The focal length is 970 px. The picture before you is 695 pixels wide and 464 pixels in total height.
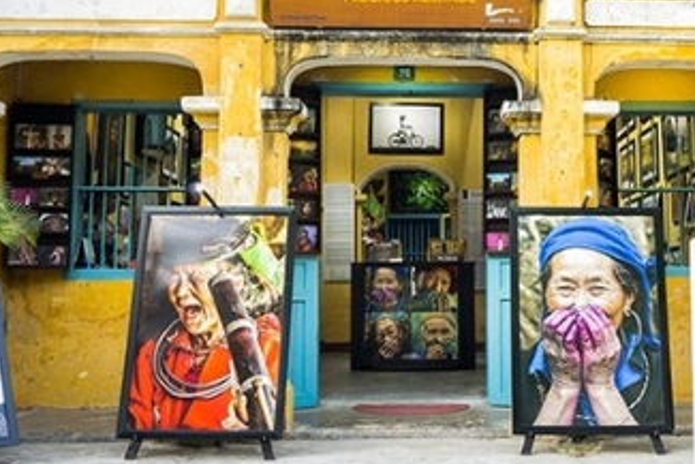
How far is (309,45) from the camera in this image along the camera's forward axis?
854 centimetres

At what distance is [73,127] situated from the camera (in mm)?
10028

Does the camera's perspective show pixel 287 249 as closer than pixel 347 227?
Yes

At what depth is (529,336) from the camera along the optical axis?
23.9ft

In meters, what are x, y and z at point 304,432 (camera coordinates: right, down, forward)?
(-0.33, 1.65, 8.24)

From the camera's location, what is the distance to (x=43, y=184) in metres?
10.0

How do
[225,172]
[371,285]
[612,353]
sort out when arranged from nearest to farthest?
[612,353] < [225,172] < [371,285]

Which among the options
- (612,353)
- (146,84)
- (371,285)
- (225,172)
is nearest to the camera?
(612,353)

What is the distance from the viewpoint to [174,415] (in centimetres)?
734

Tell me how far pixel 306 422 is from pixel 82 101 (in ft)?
13.3

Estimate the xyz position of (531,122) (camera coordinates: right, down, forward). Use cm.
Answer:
(161, -96, 834)

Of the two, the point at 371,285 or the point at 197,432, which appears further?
the point at 371,285

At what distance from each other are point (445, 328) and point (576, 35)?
4754 mm

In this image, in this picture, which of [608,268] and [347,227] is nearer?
[608,268]

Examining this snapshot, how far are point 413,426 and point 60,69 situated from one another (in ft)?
16.9

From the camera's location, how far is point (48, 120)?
10009 mm

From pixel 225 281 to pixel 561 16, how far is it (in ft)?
12.1

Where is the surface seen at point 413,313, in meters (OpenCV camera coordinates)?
(0.83, 0.99, 11.95)

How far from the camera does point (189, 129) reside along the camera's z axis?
10469 millimetres

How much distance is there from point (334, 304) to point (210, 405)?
6.81m

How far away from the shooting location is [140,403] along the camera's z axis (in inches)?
292

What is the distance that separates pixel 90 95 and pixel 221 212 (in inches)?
135

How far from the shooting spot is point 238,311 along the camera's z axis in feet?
24.3
